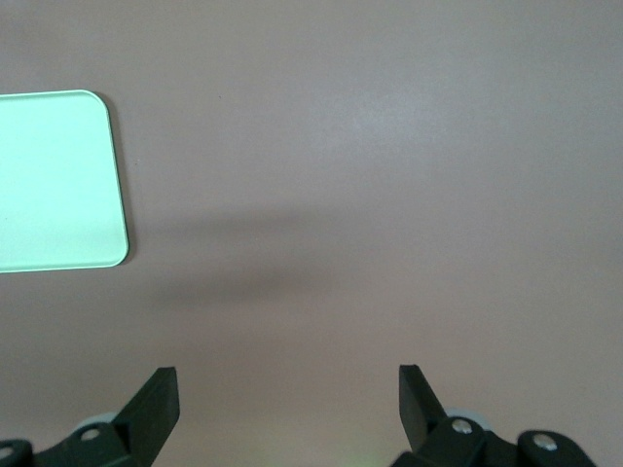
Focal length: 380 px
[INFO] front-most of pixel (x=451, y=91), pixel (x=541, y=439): pixel (x=541, y=439)
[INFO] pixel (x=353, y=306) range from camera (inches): 23.8
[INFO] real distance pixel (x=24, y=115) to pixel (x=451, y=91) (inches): 24.6
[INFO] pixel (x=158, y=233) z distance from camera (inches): 23.2
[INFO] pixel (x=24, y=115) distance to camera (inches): 21.8
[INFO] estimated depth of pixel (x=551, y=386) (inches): 24.5
